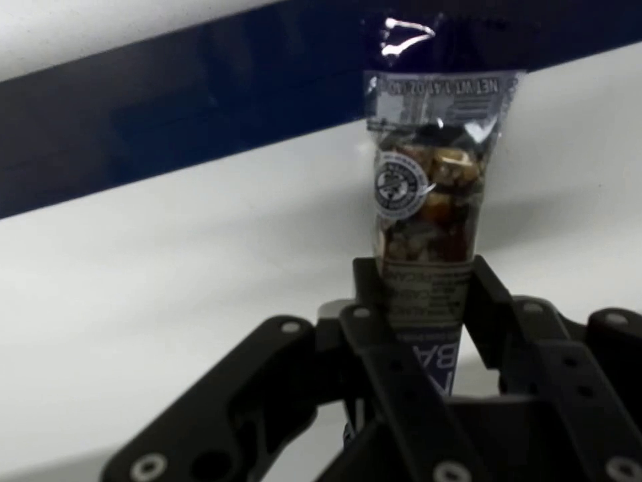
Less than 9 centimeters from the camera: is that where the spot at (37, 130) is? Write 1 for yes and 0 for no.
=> 0
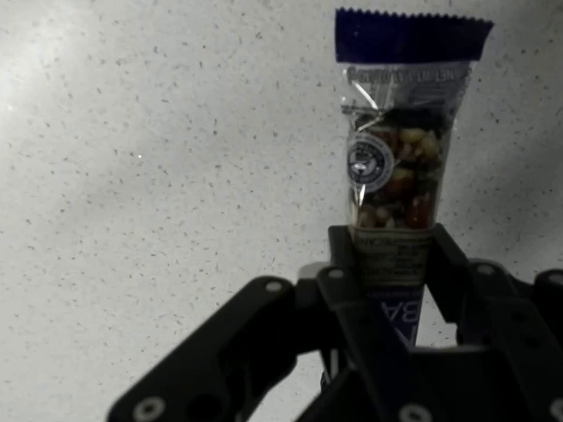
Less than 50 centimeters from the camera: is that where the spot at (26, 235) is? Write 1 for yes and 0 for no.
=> 1
